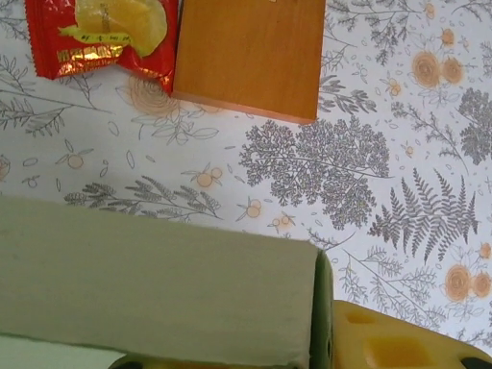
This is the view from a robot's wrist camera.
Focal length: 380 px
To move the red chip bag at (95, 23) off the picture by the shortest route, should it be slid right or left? left
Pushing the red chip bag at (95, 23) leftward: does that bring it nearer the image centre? no
